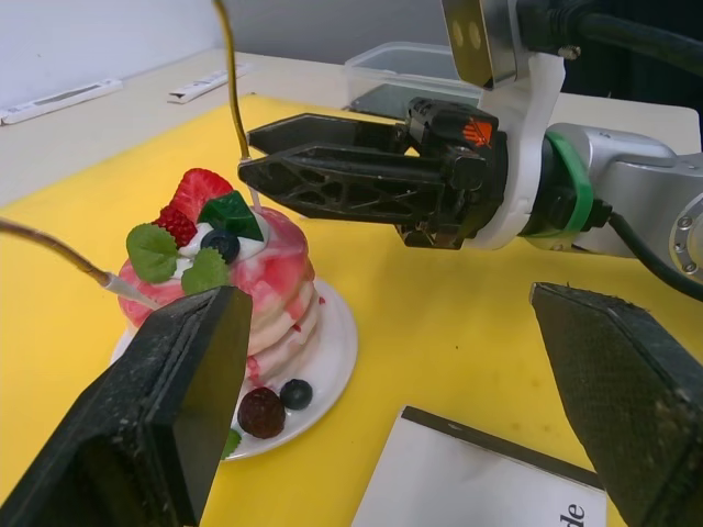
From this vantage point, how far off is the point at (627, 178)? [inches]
7.4 inches
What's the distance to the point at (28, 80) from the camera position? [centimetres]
59.1 centimetres
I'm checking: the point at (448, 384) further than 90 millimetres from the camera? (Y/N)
Y
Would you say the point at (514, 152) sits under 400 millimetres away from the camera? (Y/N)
Y
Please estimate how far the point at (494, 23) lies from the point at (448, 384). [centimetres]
15.8 centimetres
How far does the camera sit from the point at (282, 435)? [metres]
0.187 metres
